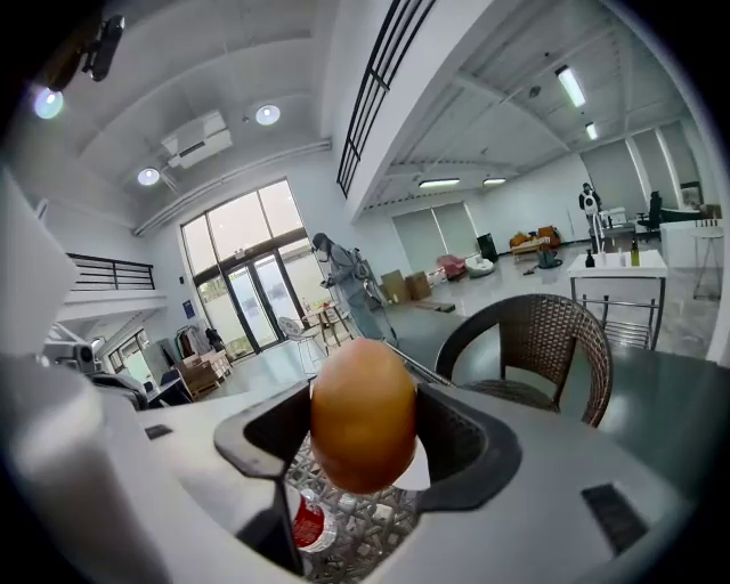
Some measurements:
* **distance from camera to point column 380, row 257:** 4.30 m
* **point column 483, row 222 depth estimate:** 5.02 m
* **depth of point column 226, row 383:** 2.46 m
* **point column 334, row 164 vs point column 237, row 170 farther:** point column 334, row 164
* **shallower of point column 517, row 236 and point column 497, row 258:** point column 517, row 236
